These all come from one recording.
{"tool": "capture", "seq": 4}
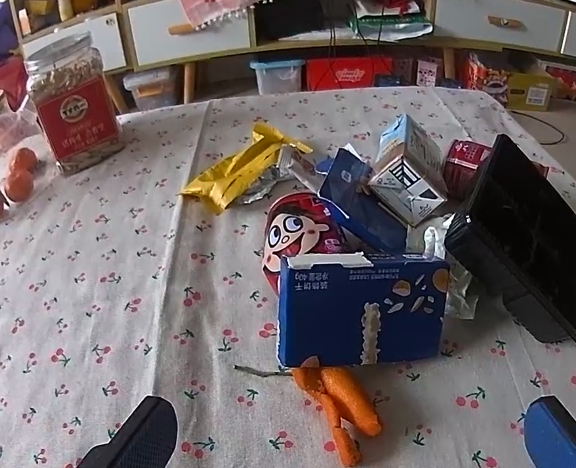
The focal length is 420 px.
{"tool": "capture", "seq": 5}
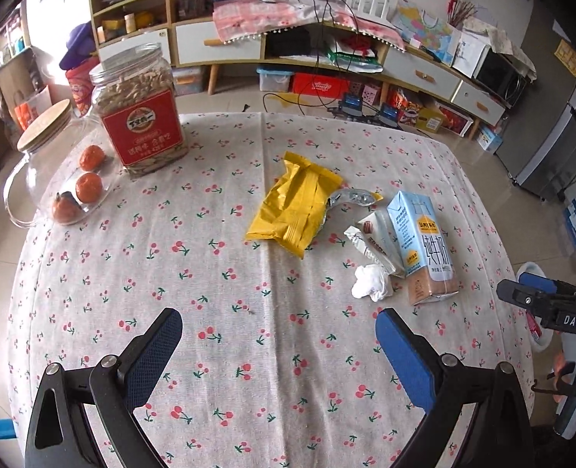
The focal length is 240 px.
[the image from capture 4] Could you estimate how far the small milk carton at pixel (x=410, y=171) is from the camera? 28 centimetres
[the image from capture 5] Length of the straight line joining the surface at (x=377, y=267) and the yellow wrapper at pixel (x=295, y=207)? 10 centimetres
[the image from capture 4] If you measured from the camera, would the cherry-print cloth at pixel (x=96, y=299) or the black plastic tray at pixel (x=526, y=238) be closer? the black plastic tray
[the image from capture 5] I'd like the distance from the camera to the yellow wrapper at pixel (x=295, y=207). 24 centimetres
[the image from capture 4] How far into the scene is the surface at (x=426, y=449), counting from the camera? 19 centimetres
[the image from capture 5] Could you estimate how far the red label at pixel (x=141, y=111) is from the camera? 19 centimetres
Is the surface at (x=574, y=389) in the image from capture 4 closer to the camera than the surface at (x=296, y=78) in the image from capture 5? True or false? true
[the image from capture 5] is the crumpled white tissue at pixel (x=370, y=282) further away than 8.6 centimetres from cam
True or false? true
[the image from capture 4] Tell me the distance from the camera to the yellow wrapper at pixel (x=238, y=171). 39 centimetres
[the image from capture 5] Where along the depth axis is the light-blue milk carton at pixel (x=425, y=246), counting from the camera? 21 centimetres
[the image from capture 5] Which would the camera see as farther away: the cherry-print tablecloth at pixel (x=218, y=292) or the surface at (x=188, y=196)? the surface at (x=188, y=196)
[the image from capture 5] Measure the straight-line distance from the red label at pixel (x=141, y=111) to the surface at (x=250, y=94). 98 centimetres
